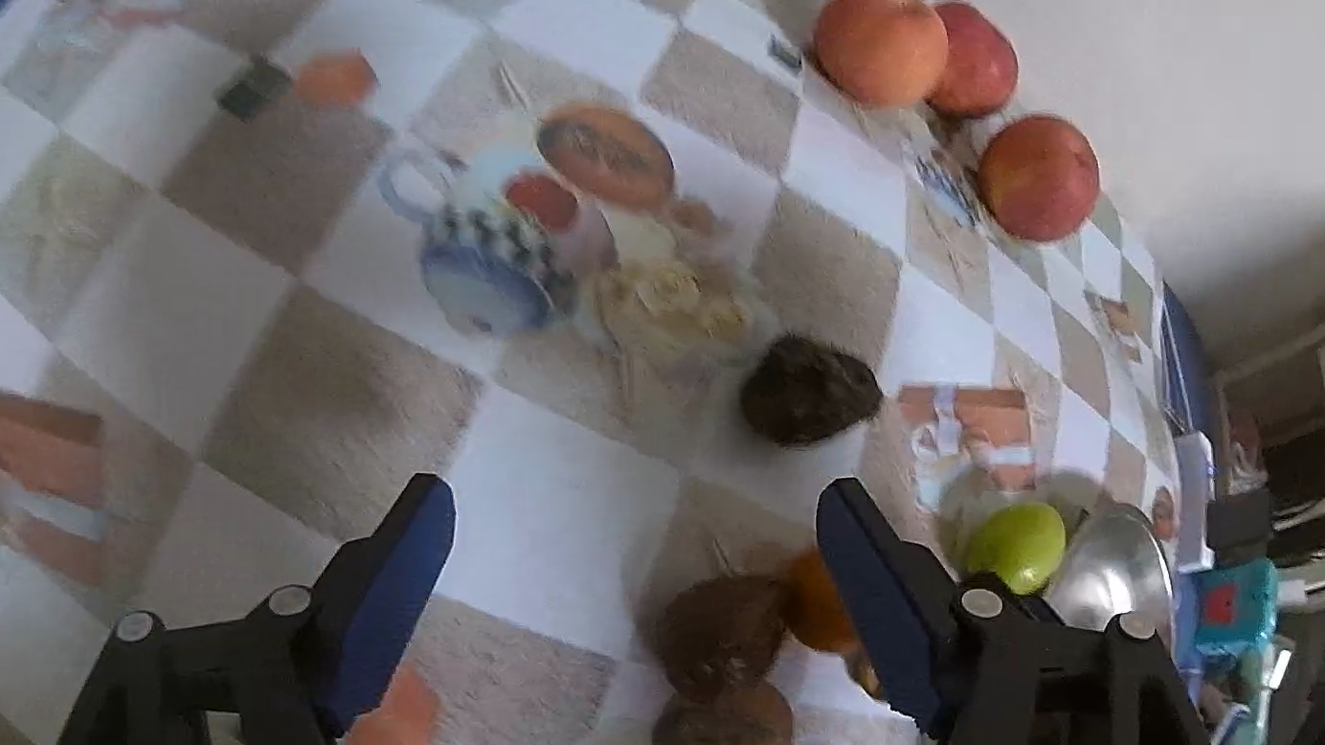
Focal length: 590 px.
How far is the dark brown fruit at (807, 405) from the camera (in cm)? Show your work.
Physical size ≈ 3.3 cm
Edges: (791, 446), (830, 347)
Apparent size = √((830 − 791)² + (446 − 347)²) = 106 px
Depth = focal length × physical size / apparent size = 590 × 3.3 / 106 = 18.4 cm
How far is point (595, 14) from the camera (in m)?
0.229
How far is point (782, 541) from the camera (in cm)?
18.1
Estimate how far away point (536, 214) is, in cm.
18.9
